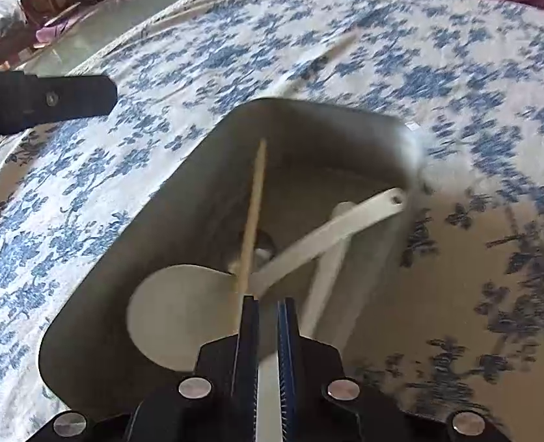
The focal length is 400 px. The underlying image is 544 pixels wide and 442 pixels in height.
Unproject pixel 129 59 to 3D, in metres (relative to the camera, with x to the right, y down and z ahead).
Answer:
(-0.194, -0.220, 0.492)

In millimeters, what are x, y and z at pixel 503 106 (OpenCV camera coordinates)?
(192, -94, 284)

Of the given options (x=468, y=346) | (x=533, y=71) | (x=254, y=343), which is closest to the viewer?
(x=254, y=343)

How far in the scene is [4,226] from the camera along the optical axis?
12.04 inches

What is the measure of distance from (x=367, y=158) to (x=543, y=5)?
0.84 m

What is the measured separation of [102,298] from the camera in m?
0.18

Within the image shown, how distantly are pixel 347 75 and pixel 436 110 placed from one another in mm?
95

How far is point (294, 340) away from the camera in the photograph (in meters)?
0.10

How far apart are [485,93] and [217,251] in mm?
259

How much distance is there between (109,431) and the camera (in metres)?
0.07

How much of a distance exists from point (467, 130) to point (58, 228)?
326mm

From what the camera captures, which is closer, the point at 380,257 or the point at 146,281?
the point at 146,281

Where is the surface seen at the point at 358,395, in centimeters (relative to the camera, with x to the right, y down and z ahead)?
(1.8, 3.7, 7.7)

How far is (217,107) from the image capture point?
0.35 m

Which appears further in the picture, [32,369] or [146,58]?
[146,58]

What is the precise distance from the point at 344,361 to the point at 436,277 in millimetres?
68

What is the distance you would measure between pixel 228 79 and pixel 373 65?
0.14 m

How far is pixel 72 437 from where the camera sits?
62mm

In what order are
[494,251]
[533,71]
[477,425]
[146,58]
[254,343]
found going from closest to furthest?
[477,425] < [254,343] < [494,251] < [533,71] < [146,58]

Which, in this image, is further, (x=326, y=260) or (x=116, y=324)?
(x=326, y=260)

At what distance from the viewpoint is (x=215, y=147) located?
0.777 feet

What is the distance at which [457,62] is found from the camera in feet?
1.11

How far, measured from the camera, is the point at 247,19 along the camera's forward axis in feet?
1.63
